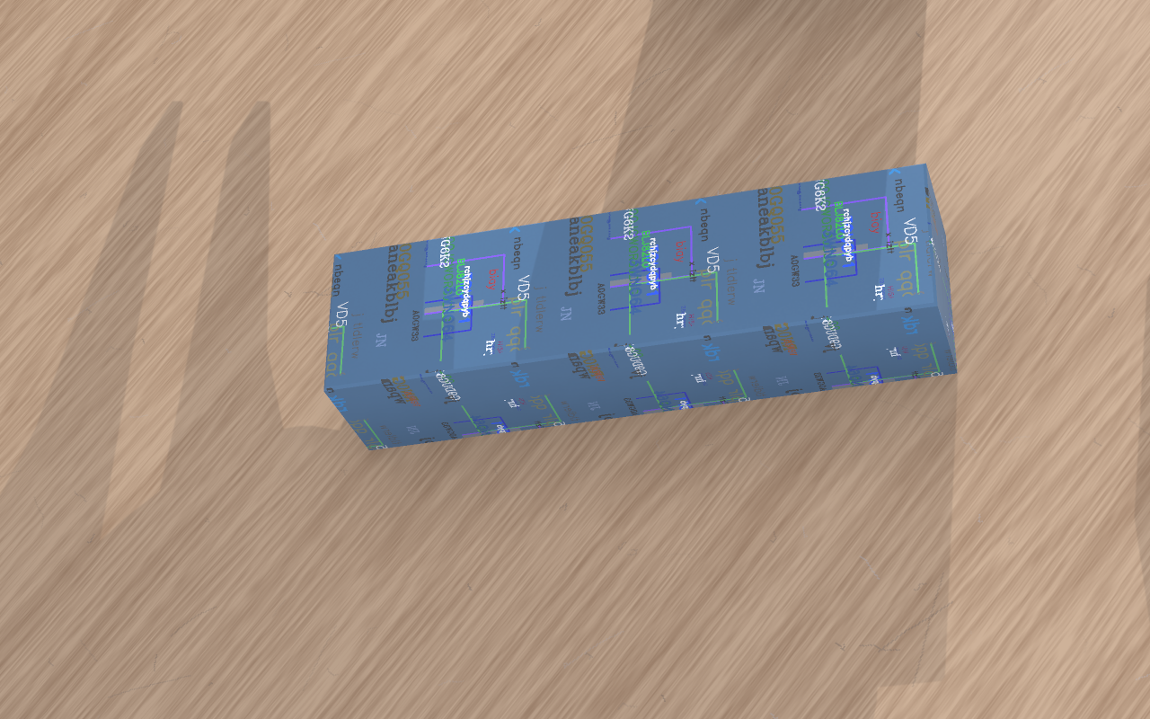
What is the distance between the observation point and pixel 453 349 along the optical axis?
2.167 feet

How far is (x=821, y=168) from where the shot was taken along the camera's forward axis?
703 millimetres

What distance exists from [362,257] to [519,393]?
0.212 feet

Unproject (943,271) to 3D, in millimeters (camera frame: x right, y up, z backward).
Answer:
(104, 25, -655)

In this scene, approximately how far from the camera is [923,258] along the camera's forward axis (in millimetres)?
631

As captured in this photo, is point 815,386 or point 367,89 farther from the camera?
point 367,89

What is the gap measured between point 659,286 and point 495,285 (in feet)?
0.163

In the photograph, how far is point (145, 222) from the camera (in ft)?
2.525

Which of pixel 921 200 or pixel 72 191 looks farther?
pixel 72 191

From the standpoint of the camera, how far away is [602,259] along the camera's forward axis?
66.1 cm

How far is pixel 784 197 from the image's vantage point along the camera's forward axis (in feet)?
2.146

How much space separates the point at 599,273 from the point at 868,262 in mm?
77

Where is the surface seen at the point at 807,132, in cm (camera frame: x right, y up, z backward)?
(7.1, 7.0, -71.1)

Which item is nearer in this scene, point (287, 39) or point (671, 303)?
point (671, 303)

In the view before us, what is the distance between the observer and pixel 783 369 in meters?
0.654

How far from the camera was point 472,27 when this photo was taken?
0.771 meters

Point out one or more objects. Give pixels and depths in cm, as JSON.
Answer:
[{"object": "box", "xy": [643, 310], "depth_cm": 64.9}]

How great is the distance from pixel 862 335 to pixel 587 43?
6.65 inches
